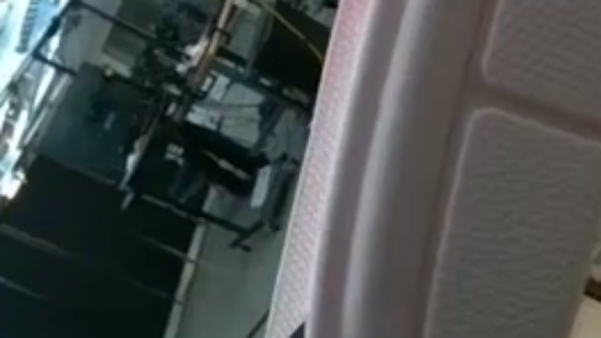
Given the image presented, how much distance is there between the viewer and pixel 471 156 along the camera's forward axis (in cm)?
6.6

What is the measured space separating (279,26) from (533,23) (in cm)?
443.8

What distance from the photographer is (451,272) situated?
6.7cm

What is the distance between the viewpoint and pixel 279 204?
4580mm

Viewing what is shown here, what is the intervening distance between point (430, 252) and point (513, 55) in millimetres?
19

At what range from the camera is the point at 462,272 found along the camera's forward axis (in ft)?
0.220

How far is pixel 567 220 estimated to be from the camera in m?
0.068

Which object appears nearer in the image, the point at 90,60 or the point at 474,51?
the point at 474,51

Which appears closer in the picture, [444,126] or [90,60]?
[444,126]

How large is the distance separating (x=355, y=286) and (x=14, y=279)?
5.451 meters

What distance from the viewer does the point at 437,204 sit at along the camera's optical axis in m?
0.067

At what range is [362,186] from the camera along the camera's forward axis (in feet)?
0.217

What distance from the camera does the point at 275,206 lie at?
15.107 feet

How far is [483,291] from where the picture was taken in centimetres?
6.8

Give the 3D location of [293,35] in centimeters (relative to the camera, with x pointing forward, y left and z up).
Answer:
(443.2, 3.7, 78.3)

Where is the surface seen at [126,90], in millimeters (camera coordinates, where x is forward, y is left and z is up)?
(4551, 1045, 470)

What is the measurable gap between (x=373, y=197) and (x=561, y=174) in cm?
1.8

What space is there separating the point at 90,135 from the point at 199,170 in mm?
688

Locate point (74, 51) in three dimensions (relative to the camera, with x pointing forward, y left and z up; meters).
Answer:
(4.575, 1.365, 0.706)
